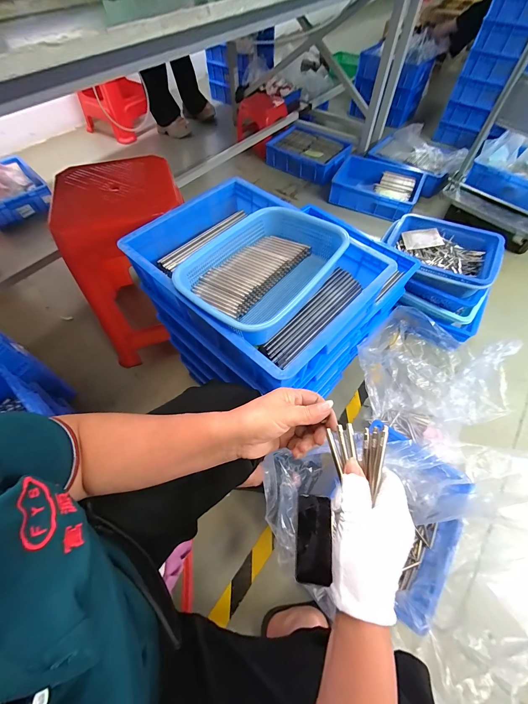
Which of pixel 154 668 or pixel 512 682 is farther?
pixel 512 682

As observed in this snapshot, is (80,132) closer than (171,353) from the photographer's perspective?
No

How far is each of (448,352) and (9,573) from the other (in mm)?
1056

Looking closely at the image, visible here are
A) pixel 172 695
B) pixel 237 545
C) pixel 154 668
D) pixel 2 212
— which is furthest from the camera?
pixel 2 212

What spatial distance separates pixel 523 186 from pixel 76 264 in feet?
5.162

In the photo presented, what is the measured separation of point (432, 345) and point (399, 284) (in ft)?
1.092

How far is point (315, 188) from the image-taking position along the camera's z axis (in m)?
1.468

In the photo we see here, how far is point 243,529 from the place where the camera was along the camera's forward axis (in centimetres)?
71.1

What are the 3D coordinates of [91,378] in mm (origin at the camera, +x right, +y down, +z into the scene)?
(-551, 85, 886)

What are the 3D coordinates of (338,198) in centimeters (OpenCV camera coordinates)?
(37.2, -76.6, 138.7)

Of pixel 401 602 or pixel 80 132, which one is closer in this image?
pixel 401 602

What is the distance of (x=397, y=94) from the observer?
66.10 inches

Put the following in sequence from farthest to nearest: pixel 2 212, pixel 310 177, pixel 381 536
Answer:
1. pixel 310 177
2. pixel 2 212
3. pixel 381 536

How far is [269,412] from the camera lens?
0.307 metres

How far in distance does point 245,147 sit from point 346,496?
1.726 m

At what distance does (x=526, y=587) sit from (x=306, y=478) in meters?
0.421

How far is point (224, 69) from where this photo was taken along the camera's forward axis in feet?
6.657

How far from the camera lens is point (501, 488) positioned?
0.519m

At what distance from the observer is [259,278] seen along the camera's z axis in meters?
0.501

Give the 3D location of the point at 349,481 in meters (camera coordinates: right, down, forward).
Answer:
(0.084, 0.127, 0.273)

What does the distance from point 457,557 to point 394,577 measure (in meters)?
0.476

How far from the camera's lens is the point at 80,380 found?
87.8cm

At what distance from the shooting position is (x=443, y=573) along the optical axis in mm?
557
